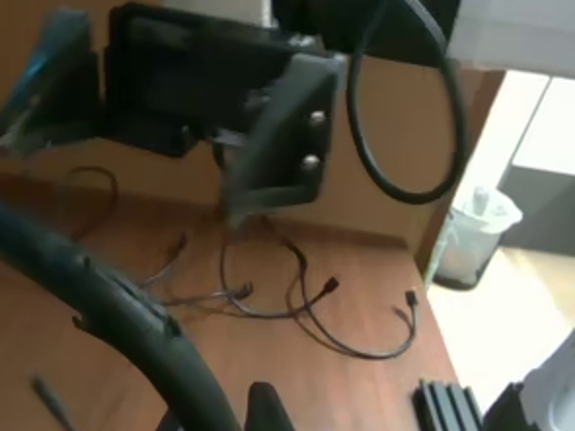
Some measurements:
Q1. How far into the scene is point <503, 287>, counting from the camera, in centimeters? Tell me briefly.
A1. Roughly 264.8 cm.

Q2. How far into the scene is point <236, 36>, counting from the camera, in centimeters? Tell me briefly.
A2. Roughly 27.7 cm.

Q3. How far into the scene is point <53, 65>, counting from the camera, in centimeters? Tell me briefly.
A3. Roughly 26.6 cm.

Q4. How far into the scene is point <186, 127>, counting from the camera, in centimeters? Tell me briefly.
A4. Roughly 30.9 cm.

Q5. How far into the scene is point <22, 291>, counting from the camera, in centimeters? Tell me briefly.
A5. Roughly 74.8 cm.

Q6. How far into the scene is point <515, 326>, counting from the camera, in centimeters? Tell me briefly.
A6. Roughly 242.2 cm.

